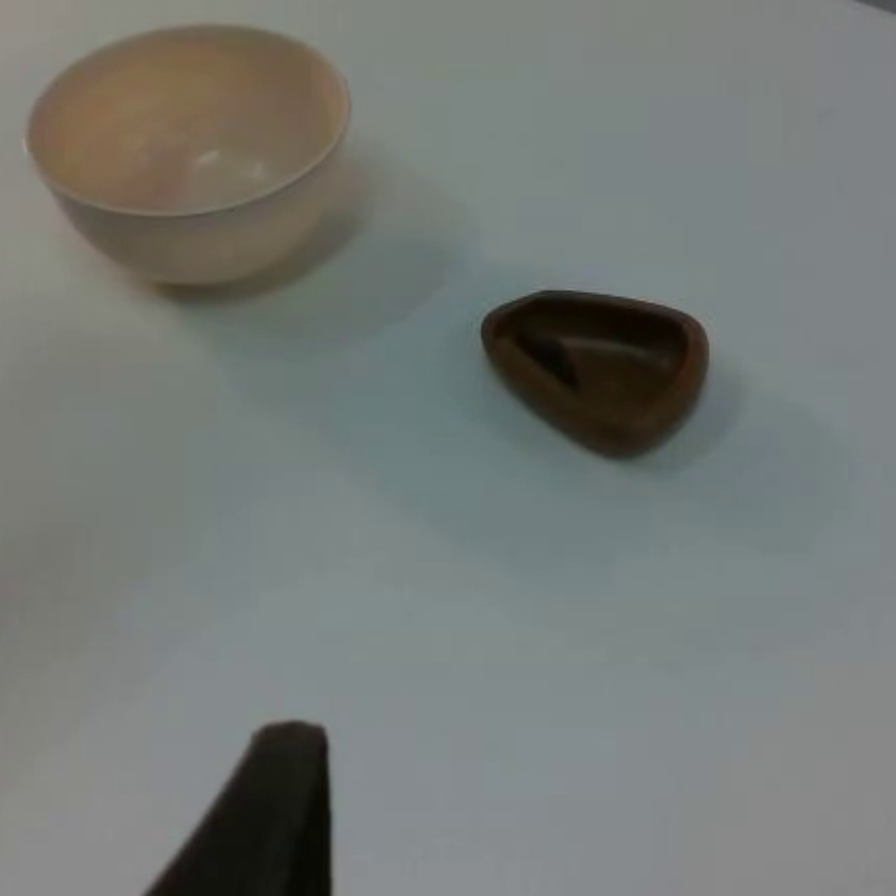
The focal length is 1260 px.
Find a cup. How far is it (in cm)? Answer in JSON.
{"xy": [596, 366], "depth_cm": 53.2}
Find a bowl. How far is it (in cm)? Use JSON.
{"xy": [187, 140], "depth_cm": 63.3}
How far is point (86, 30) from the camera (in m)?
0.747
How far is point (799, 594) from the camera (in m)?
0.466
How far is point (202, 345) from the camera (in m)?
0.567
